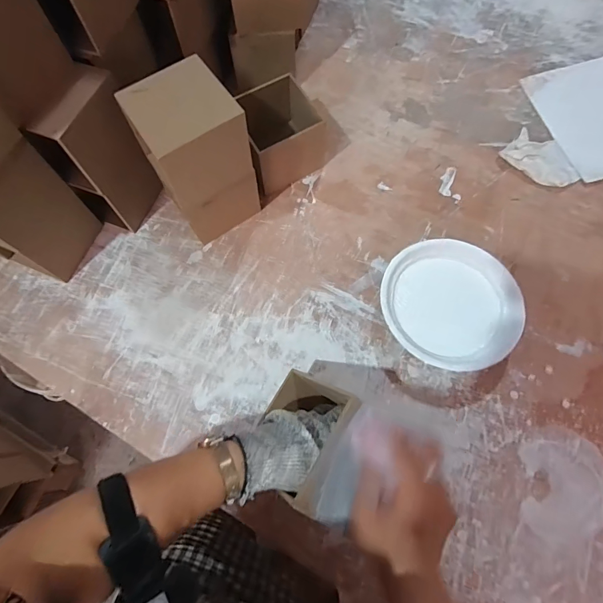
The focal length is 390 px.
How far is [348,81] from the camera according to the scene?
27.61 inches

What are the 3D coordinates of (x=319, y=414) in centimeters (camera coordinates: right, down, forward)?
(1.8, 12.0, 44.3)

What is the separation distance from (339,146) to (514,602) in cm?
64.0

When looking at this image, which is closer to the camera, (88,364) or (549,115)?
(88,364)

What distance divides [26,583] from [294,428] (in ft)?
0.745

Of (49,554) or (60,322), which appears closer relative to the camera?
(49,554)

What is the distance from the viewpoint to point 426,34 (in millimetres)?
733

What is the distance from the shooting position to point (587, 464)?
0.517 m

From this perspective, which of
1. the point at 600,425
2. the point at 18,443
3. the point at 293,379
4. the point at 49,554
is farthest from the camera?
the point at 18,443

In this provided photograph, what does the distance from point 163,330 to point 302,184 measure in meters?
0.320

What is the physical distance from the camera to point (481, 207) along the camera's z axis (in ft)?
2.025

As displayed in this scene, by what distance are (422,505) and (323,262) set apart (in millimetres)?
352

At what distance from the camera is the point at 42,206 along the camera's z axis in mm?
498

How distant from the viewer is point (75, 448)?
4.033 ft

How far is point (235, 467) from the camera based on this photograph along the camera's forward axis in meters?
0.355

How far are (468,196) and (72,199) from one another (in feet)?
1.971

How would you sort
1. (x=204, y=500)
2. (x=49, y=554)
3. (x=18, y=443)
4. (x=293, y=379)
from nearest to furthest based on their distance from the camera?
1. (x=49, y=554)
2. (x=204, y=500)
3. (x=293, y=379)
4. (x=18, y=443)

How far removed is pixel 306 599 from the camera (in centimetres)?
60.8

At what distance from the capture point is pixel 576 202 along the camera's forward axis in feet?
2.052

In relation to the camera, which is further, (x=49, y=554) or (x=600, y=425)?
(x=600, y=425)

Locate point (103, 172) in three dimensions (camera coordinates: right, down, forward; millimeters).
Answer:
(-266, -174, 490)

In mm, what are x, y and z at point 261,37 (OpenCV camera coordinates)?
(-65, -428, 589)

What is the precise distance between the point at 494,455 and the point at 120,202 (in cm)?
60.4
